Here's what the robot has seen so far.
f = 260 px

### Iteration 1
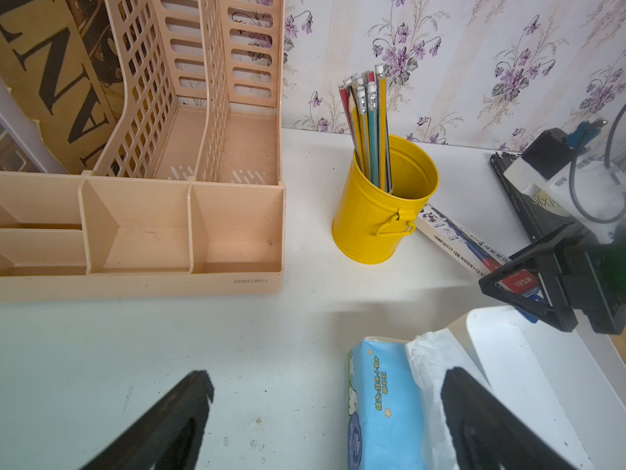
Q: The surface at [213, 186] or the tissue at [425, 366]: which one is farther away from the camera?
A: The surface at [213, 186].
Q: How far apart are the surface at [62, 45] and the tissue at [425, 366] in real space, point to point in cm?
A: Around 36.6 cm.
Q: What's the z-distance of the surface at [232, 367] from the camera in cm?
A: Around 24.9 cm.
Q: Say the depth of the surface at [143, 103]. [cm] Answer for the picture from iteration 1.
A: Around 32.3 cm.
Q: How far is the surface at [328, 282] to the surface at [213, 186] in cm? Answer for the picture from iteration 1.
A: Around 15.7 cm.

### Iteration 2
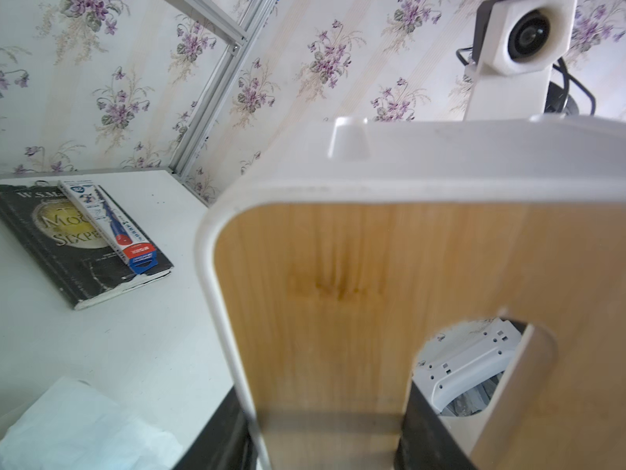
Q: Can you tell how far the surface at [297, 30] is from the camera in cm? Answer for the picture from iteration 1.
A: Around 37.4 cm.
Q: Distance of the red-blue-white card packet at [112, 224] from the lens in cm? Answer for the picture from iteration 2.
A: Around 46.5 cm.
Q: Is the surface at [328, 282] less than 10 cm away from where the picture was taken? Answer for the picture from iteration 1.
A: No.
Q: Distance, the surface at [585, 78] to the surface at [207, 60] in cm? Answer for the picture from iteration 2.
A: Around 86.5 cm.
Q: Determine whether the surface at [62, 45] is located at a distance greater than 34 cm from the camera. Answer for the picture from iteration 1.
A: No.
